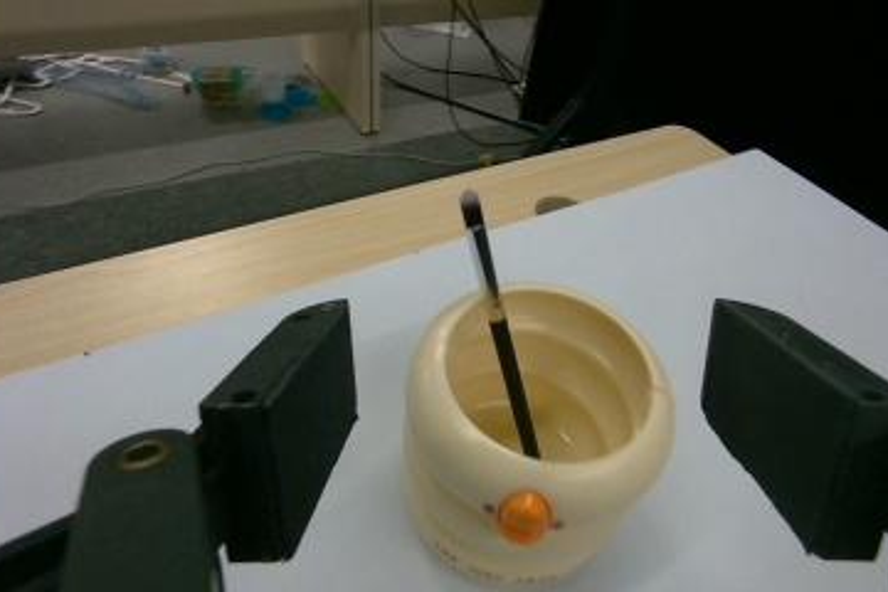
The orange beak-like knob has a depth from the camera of 16.6 cm.
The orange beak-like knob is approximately 1.7 cm in width.
